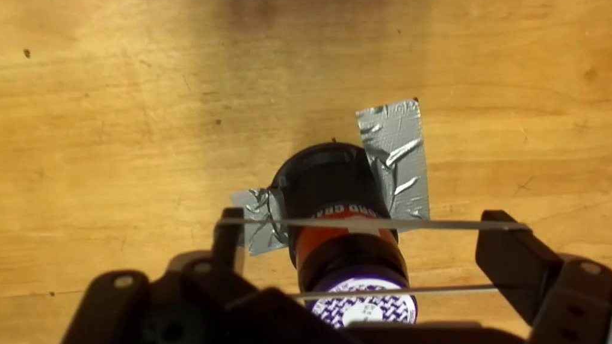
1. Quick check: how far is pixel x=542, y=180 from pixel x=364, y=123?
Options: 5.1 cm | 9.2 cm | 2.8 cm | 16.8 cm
16.8 cm
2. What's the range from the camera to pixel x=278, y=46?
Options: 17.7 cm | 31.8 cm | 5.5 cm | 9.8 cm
31.8 cm
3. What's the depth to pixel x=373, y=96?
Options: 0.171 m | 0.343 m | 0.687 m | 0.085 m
0.343 m
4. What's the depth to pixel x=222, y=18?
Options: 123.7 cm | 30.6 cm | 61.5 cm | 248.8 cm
30.6 cm
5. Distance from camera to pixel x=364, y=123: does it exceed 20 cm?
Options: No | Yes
Yes
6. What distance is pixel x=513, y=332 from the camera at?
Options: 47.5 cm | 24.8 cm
47.5 cm
